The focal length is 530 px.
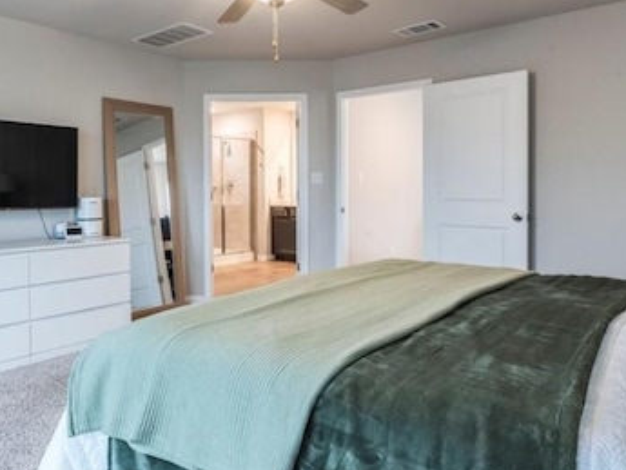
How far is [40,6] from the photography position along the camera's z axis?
316 cm

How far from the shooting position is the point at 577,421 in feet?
3.54

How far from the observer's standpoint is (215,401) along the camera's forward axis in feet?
4.18

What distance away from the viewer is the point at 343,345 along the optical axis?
140 centimetres

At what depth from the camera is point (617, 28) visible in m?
3.88

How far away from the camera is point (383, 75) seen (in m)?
4.89

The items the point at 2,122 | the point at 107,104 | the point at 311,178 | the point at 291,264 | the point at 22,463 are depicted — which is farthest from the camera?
the point at 291,264

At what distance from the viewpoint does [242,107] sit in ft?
25.7

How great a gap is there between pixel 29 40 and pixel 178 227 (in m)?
2.06

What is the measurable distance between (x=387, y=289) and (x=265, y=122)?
643 centimetres

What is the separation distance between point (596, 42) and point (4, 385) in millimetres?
4442

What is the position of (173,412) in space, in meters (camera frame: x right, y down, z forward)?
(-0.36, 0.44, 1.33)

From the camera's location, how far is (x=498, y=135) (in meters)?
4.26

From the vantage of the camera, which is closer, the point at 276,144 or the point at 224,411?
the point at 224,411

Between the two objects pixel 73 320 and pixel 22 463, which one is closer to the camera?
pixel 22 463

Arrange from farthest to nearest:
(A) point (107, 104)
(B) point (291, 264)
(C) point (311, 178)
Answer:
1. (B) point (291, 264)
2. (C) point (311, 178)
3. (A) point (107, 104)

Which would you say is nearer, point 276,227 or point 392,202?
point 392,202

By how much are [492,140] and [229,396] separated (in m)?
3.57

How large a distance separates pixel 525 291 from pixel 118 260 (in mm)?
2668

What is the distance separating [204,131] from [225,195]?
3125 millimetres

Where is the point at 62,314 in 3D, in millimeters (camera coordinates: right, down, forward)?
(-1691, 544, 3372)

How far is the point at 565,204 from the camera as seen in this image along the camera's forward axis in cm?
421

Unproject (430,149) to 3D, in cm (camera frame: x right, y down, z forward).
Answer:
(94, -73, 461)
